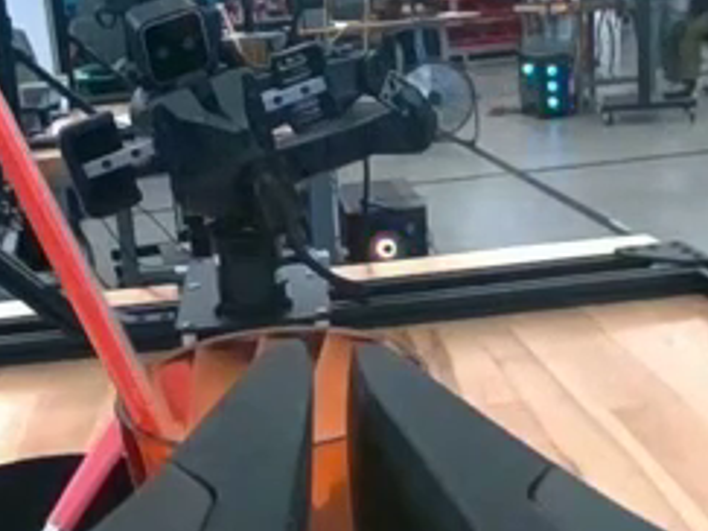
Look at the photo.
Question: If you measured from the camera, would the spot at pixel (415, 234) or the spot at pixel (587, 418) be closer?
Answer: It's the spot at pixel (587, 418).

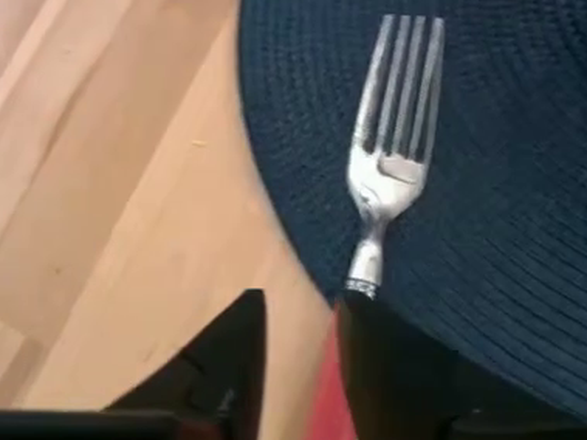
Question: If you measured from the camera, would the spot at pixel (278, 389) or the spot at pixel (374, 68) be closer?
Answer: It's the spot at pixel (278, 389).

